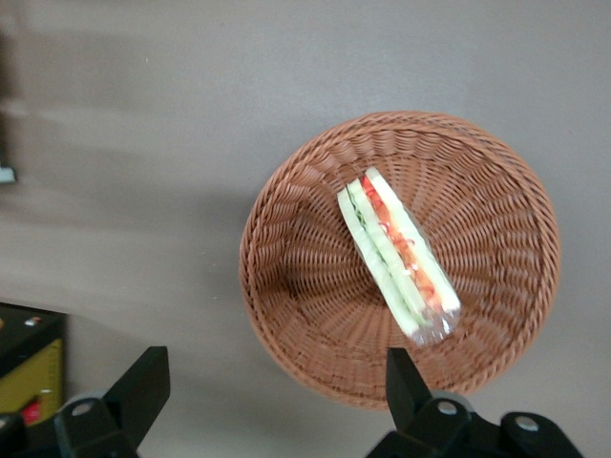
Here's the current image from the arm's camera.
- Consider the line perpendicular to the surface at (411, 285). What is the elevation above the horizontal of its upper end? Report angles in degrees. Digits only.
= 43
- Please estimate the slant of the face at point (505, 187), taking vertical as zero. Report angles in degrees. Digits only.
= 25
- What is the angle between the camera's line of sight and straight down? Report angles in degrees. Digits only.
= 12
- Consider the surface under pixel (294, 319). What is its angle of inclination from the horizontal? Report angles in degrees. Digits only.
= 57
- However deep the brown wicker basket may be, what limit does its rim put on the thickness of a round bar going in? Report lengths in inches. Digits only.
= 11
